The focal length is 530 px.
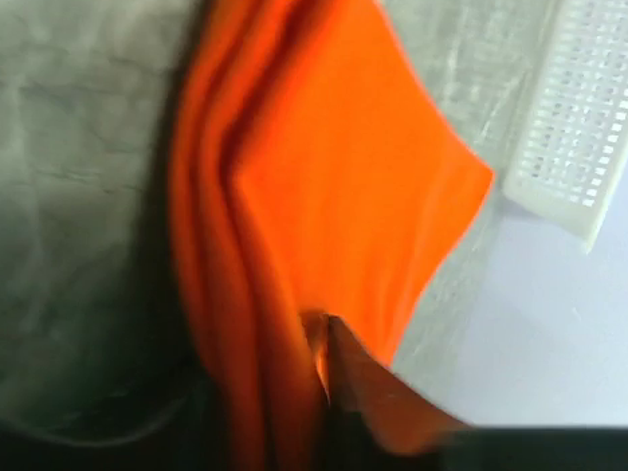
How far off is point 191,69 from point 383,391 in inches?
2.81

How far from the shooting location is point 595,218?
0.515m

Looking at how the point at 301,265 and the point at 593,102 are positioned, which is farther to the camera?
the point at 593,102

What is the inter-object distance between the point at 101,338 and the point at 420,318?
0.339 metres

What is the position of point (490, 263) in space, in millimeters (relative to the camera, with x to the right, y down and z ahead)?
(267, 43, 797)

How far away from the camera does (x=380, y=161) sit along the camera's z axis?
6.87 inches

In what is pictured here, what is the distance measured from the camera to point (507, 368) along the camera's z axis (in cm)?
80.6

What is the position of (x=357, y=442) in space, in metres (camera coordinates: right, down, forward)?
(0.005, 0.025, 0.062)

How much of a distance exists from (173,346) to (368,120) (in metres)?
0.086

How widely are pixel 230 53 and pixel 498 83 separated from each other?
1.097 feet

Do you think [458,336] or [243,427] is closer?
[243,427]

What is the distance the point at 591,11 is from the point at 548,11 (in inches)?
1.64

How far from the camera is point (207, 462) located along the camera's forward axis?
0.290 ft

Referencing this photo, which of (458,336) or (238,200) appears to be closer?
(238,200)

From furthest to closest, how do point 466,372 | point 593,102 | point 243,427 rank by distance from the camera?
1. point 466,372
2. point 593,102
3. point 243,427

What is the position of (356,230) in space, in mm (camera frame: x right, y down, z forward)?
(14, -2, 170)

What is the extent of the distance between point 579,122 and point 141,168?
517 mm

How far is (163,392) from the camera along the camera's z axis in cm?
8.6

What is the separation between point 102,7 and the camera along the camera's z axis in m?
0.084

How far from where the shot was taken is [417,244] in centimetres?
22.9

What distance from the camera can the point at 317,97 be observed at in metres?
0.129

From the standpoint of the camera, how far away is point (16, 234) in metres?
0.081

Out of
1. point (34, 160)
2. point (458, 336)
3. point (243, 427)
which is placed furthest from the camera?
point (458, 336)
